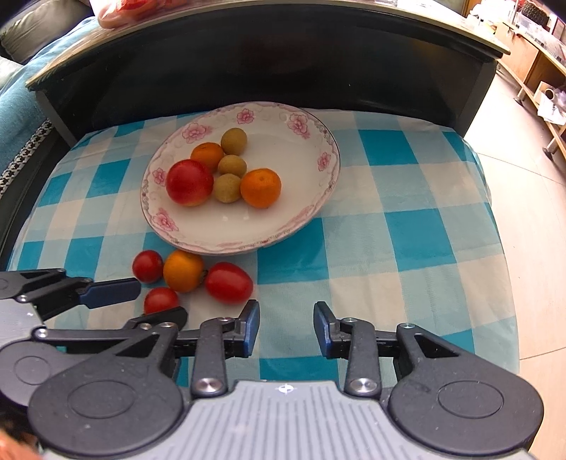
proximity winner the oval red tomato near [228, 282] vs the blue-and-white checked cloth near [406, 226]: oval red tomato
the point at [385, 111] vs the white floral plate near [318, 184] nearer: white floral plate near [318, 184]
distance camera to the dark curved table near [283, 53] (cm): 22.0
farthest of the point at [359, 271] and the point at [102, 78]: point at [102, 78]
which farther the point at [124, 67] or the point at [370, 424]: point at [124, 67]
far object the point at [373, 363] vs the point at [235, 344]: point at [235, 344]
